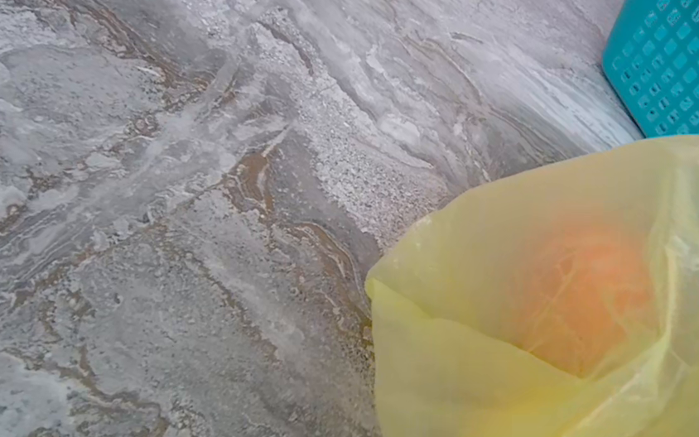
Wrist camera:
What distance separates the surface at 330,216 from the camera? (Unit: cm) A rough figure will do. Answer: 27
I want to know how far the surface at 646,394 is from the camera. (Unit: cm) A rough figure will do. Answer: 13
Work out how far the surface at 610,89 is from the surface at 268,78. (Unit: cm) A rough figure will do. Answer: 24
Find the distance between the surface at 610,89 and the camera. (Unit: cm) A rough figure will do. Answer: 38
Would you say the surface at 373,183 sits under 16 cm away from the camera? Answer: no
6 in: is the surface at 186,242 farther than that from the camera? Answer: yes
